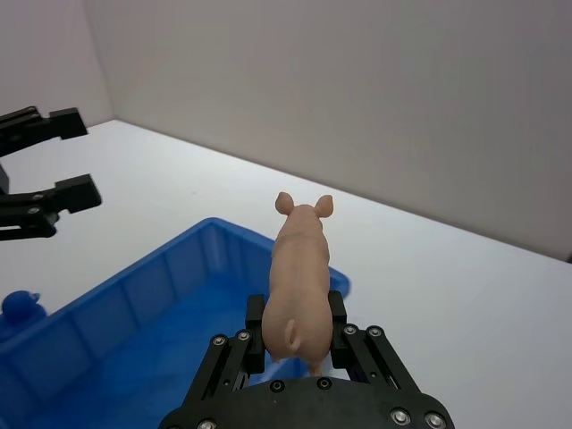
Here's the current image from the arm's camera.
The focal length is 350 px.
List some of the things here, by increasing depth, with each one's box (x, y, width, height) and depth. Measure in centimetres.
1. blue plastic bin: [0, 219, 273, 210]; 32.3 cm
2. blue rubber duck: [0, 290, 46, 53]; 34.2 cm

